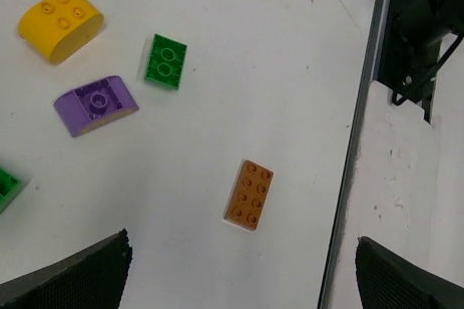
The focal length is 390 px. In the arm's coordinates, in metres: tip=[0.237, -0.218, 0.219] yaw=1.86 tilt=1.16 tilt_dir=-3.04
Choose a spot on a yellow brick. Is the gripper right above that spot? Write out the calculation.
Yellow brick: pixel (62, 22)
Spot straight below the gripper: (152, 268)
Gap right in the picture ≈ -0.092 m
Gap up in the picture ≈ 0.187 m
Picture right, in the arm's axes = (cos(yaw), sin(yaw)) = (cos(1.86), sin(1.86)) = (-0.285, 0.958)
Picture up, in the arm's axes = (-sin(yaw), cos(yaw)) = (-0.958, -0.285)
Move = gap right × picture right + gap up × picture up = -0.092 × (-0.285, 0.958) + 0.187 × (-0.958, -0.285) = (-0.153, -0.141) m
Goal = tip + move = (0.237, -0.218) + (-0.153, -0.141) = (0.084, -0.359) m
Length of the move = √((-0.153)² + (-0.141)²) = 0.208 m
Lined up (within 0.02 m)? 0.208 ≥ 0.02, so no
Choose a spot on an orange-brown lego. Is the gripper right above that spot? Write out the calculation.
Orange-brown lego: pixel (248, 199)
Spot straight below the gripper: (152, 268)
Gap right in the picture ≈ 0.085 m
Gap up in the picture ≈ 0.070 m
Picture right, in the arm's axes = (cos(yaw), sin(yaw)) = (cos(1.86), sin(1.86)) = (-0.285, 0.958)
Picture up, in the arm's axes = (-sin(yaw), cos(yaw)) = (-0.958, -0.285)
Move = gap right × picture right + gap up × picture up = 0.085 × (-0.285, 0.958) + 0.070 × (-0.958, -0.285) = (-0.091, 0.061) m
Goal = tip + move = (0.237, -0.218) + (-0.091, 0.061) = (0.146, -0.157) m
Length of the move = √((-0.091)² + 0.061²) = 0.110 m
Lined up (within 0.02 m)? 0.110 ≥ 0.02, so no
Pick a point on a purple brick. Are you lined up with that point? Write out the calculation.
Purple brick: pixel (91, 105)
Spot straight below the gripper: (152, 268)
Gap right in the picture ≈ -0.064 m
Gap up in the picture ≈ 0.130 m
Picture right, in the arm's axes = (cos(yaw), sin(yaw)) = (cos(1.86), sin(1.86)) = (-0.285, 0.958)
Picture up, in the arm's axes = (-sin(yaw), cos(yaw)) = (-0.958, -0.285)
Move = gap right × picture right + gap up × picture up = -0.064 × (-0.285, 0.958) + 0.130 × (-0.958, -0.285) = (-0.106, -0.098) m
Goal = tip + move = (0.237, -0.218) + (-0.106, -0.098) = (0.131, -0.316) m
Length of the move = √((-0.106)² + (-0.098)²) = 0.144 m
Lined up (within 0.02 m)? 0.144 ≥ 0.02, so no
